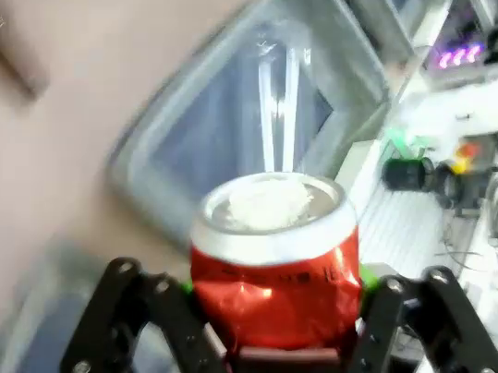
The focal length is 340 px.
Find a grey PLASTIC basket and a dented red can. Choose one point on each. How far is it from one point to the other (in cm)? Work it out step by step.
Grey PLASTIC basket: at (345, 70), depth ≈ 42.7 cm
Dented red can: at (275, 289), depth ≈ 9.1 cm
Difference in the image plane ≈ 18.3 cm
Depth difference = 42.7 - 9.1 = 33.6 cm
Straight-line distance = sqrt(difference in the image plane^2 + depth difference^2) = sqrt(18.3^2 + 33.6^2) = 38.3 cm
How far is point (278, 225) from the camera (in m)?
0.099
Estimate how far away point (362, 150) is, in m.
0.403
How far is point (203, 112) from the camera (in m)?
0.362
